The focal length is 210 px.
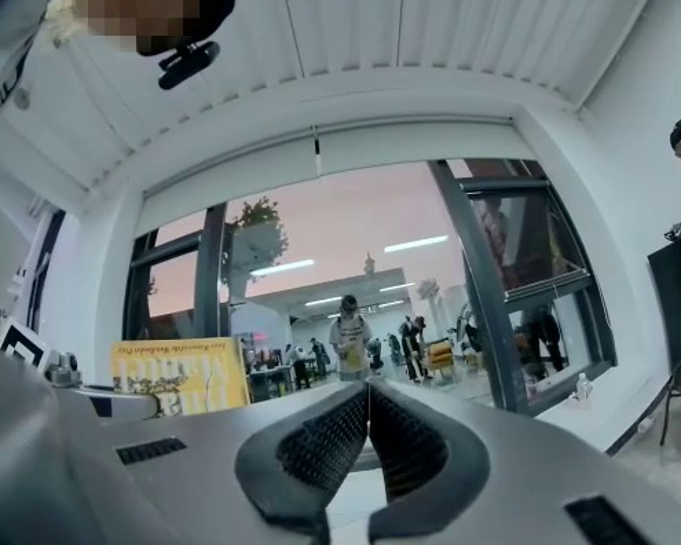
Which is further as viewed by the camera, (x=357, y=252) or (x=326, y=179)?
(x=326, y=179)

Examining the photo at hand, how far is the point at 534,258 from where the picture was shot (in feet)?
3.497

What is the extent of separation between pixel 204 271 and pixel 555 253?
2.507 m

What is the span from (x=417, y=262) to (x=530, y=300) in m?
0.749

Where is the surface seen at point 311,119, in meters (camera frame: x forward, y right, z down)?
(1.410, -0.254, -1.182)

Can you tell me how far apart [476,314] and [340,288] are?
33.27 inches

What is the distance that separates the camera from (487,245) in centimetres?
107.1

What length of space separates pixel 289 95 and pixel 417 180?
116.9 cm

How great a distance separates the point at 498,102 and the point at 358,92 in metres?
1.244

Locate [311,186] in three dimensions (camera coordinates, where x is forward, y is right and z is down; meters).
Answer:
(1.510, -0.227, -0.645)

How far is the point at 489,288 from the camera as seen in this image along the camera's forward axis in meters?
0.987

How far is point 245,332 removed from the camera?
1.253 metres

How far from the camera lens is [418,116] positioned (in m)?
1.379

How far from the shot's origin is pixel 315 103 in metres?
1.311

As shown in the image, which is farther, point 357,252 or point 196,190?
point 196,190

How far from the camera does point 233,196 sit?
138.7cm

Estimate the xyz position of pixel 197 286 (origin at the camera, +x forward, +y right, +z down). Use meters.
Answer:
(1.272, -0.953, 0.092)

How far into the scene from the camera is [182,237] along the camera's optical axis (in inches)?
55.99

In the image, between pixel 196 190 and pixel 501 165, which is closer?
pixel 501 165

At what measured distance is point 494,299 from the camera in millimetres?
955

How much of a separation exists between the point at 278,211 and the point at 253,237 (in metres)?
0.259
